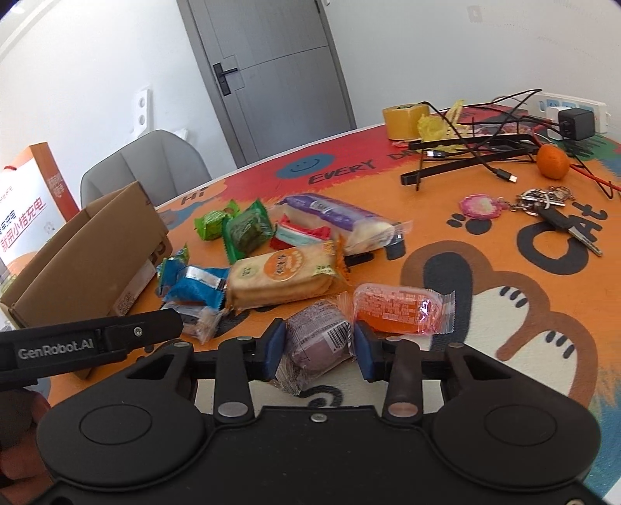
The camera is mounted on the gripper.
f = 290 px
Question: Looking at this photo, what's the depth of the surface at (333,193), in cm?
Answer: About 33.6 cm from the camera.

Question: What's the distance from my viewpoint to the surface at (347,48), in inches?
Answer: It's roughly 55.3 in from the lens.

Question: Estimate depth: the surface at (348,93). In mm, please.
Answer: 1736 mm, roughly.

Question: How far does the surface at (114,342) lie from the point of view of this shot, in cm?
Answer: 9.9 cm or so.

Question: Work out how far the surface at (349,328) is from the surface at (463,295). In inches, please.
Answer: They're about 3.5 in apart.

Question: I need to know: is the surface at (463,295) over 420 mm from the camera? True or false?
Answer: false

